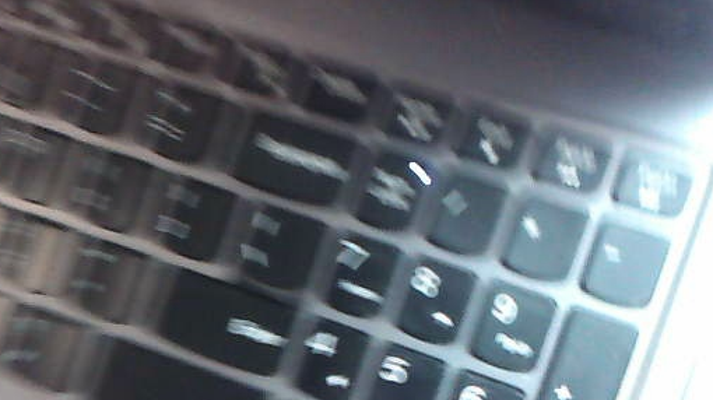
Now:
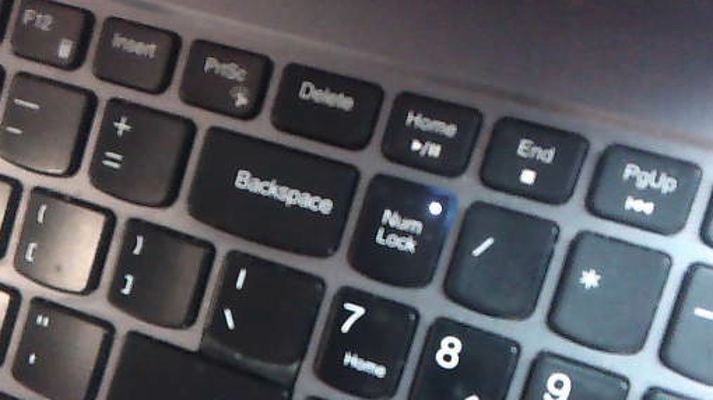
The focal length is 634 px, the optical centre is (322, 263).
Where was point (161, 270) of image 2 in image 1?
[196, 214]
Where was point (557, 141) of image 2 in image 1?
[509, 124]
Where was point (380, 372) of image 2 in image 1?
[371, 296]
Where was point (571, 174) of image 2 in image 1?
[518, 146]
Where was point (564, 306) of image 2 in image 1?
[510, 246]
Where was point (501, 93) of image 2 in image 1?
[468, 83]
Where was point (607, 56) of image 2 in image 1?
[547, 59]
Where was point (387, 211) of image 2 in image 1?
[380, 171]
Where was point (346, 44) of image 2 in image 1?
[351, 40]
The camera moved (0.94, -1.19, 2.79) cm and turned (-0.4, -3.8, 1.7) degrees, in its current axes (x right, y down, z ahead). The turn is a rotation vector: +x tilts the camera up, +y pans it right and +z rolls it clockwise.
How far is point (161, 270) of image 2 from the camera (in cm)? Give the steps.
Same point in image 1: (196, 214)
Lens distortion: small
Without the rotation = (196, 214) rotated by (0.4, 3.8, -1.7) degrees = (238, 213)
Shift in x = 238 − 161 = 77 px
Pixels from centre = 238 − 322 = -84 px
Depth = (focal length × move right − pixels from centre × move ahead) ÷ shift = (634 × 0.94 − (-84) × 2.79) ÷ 77 = (595.96 − (-234.36)) ÷ 77 = 830.32 ÷ 77 = 10.8 cm
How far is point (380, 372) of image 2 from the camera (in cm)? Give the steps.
Same point in image 1: (371, 296)
Lens distortion: small
Without the rotation = (371, 296) rotated by (0.4, 3.8, -1.7) degrees = (414, 290)
Shift in y = 290 − 372 = -82 px
Pixels from centre = 290 − 263 = 27 px
Depth = (focal length × move down − pixels from centre × move ahead) ÷ shift = (634 × (-1.19) − 27 × 2.79) ÷ (-82) = (-754.46 − 75.33) ÷ (-82) = -829.79 ÷ (-82) = 10.1 cm
